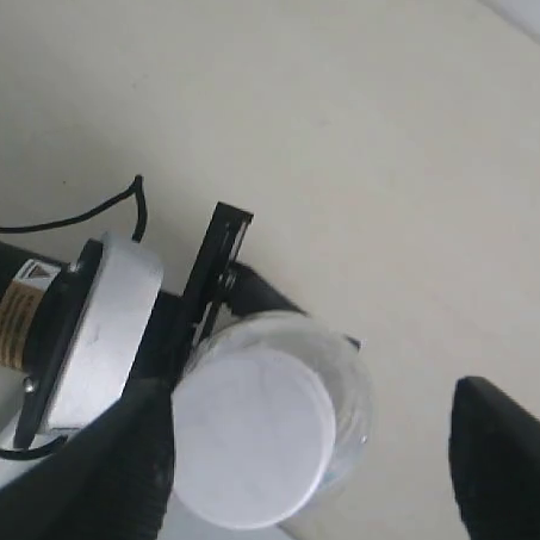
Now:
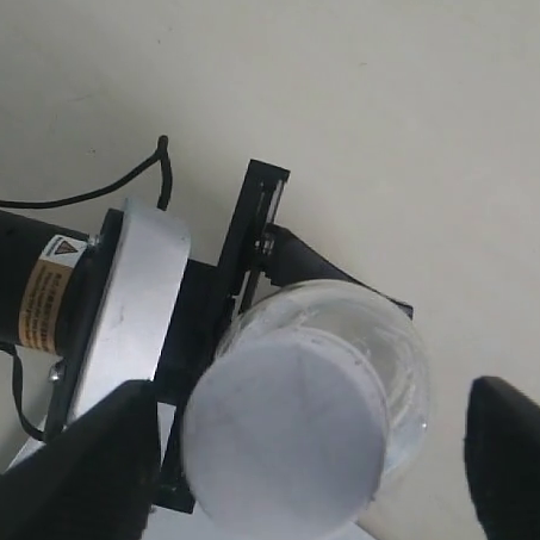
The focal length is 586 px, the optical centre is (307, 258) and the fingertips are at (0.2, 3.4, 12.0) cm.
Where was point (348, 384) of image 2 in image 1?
[305, 396]
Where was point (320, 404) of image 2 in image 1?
[281, 410]
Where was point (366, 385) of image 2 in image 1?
[319, 399]
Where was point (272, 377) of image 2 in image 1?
[240, 385]
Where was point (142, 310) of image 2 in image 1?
[115, 332]
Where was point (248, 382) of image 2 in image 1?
[221, 388]
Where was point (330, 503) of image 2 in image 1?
[284, 489]
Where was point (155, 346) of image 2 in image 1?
[125, 364]
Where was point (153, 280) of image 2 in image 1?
[127, 306]
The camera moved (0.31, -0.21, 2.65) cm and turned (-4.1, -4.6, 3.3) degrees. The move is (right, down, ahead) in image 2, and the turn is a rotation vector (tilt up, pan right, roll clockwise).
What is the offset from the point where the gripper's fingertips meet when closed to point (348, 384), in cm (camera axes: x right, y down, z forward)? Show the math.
Same point in image 1: (305, 396)
Lens distortion: small
Corrected for the turn = (305, 396) rotated by (4.1, 4.6, -3.3) degrees = (359, 351)
Disparity in y = 351 - 384 = -33 px
Pixels from centre = 351 - 258 = 93 px
Depth = (focal length * move down - pixels from centre * move ahead) / disparity = (586 * (-0.21) - 93 * 2.65) / (-33) = (-123.06 - 246.45) / (-33) = -369.51 / (-33) = 11.2 cm
Right of the camera = (x - centre x) * depth / focal length = (348 - 307) * 11.2 / 586 = 0.8 cm
Down from the camera = (y - centre y) * depth / focal length = (384 - 258) * 11.2 / 586 = 2.4 cm
From the fingertips = (right, down, depth) - fingertips = (0.8, 2.4, 11.2) - (0.2, 3.4, 12.0) = (0.6, -1.0, -0.8) cm
Would the fingertips close on that exact spot? maybe
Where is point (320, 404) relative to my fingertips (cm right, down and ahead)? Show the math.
Same point in image 1: (281, 410)
Lens distortion: small
Corrected for the turn = (281, 410) rotated by (4.1, 4.6, -3.3) degrees = (336, 366)
Disparity in y = 366 - 404 = -38 px
Pixels from centre = 366 - 258 = 108 px
Depth = (focal length * move down - pixels from centre * move ahead) / disparity = (586 * (-0.21) - 108 * 2.65) / (-38) = (-123.06 - 286.2) / (-38) = -409.26 / (-38) = 10.8 cm
Right of the camera = (x - centre x) * depth / focal length = (320 - 307) * 10.8 / 586 = 0.2 cm
Down from the camera = (y - centre y) * depth / focal length = (404 - 258) * 10.8 / 586 = 2.7 cm
From the fingertips = (right, down, depth) - fingertips = (0.2, 2.7, 10.8) - (0.2, 3.4, 12.0) = (0.0, -0.7, -1.2) cm
Would the fingertips close on that exact spot? maybe
